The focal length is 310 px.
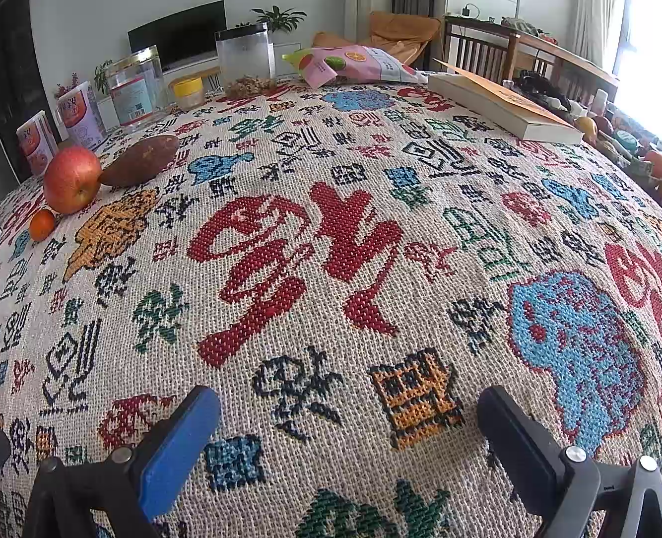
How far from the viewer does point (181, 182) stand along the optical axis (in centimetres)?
22.9

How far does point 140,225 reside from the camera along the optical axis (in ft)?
0.624

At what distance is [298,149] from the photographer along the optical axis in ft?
0.815

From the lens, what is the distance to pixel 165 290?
0.149 meters

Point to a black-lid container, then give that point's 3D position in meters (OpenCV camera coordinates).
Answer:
[245, 61], at (-0.128, -0.308, 0.363)

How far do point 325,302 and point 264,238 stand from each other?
0.059 metres

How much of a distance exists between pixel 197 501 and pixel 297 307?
94 mm

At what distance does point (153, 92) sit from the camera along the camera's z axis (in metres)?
0.351

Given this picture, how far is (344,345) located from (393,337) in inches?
0.82

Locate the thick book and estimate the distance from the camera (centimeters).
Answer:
(501,103), 28.9 centimeters

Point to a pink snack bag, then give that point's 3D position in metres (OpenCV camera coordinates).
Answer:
[357, 66], at (0.034, -0.298, 0.376)

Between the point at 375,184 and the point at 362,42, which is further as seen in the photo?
the point at 362,42

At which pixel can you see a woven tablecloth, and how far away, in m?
(342,198), 0.193 m

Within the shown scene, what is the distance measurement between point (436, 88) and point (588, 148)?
0.247 meters

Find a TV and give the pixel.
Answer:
[178,34]

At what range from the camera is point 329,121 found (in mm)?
289

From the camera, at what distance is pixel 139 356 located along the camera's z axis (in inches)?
4.78

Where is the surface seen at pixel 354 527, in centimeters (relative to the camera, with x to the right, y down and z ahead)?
(0.7, 8.5, 7.4)

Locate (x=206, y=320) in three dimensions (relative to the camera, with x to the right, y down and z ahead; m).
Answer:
(-0.059, 0.023, 0.134)

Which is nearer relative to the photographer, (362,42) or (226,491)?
(226,491)

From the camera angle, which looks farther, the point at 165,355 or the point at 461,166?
the point at 461,166

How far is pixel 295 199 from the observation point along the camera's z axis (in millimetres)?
195
